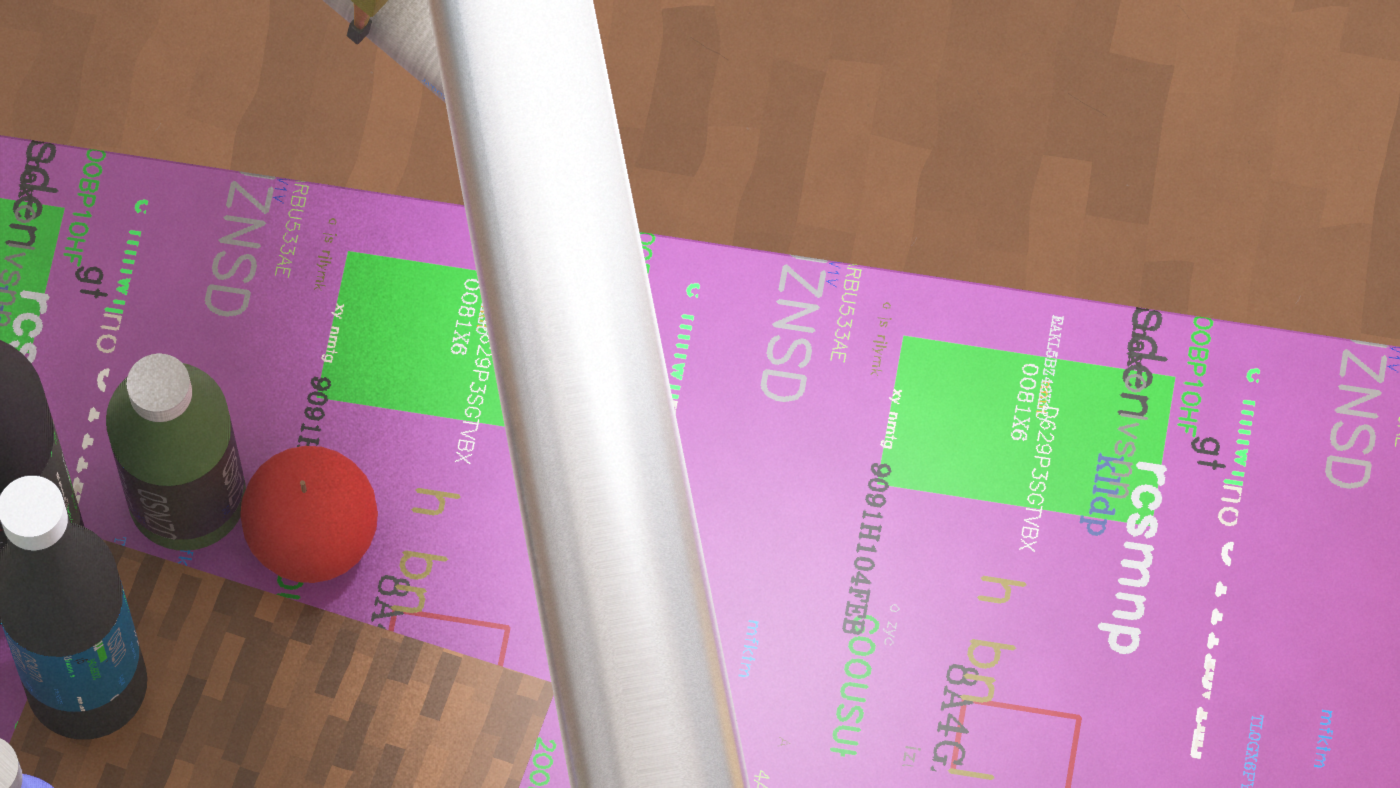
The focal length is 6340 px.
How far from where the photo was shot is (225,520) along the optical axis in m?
3.127

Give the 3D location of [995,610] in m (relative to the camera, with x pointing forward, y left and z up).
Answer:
(3.119, -0.145, -0.106)

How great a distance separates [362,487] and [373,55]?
3.261 feet

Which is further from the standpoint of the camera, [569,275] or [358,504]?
[358,504]

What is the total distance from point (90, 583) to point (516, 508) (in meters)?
0.268

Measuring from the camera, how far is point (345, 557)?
3.095 metres

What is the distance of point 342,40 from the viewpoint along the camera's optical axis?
13.322 feet

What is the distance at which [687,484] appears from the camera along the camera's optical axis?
8.721 ft

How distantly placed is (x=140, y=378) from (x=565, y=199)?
38.8 cm

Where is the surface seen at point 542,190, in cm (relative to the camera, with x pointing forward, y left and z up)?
(270.7, 6.7, 8.7)

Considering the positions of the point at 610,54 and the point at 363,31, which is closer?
the point at 363,31

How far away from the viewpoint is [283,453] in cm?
310.4

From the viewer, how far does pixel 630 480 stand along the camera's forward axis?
8.618ft

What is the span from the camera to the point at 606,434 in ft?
8.654

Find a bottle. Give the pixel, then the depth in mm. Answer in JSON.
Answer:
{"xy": [66, 616], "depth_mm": 2965}

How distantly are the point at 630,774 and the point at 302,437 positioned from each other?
648 mm

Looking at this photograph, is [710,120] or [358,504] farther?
[710,120]

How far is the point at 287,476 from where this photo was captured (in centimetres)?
308.9
